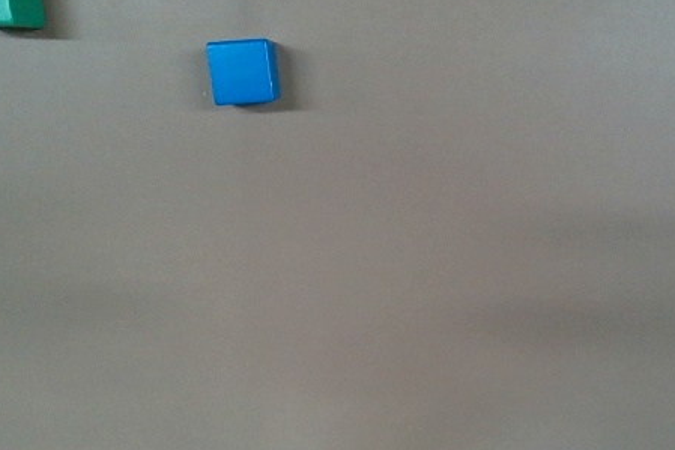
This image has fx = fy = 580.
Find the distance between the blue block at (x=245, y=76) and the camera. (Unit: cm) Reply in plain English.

Roughly 47.9 centimetres from the viewpoint.

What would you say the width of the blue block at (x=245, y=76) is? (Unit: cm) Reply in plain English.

Somewhere near 5.5 centimetres.

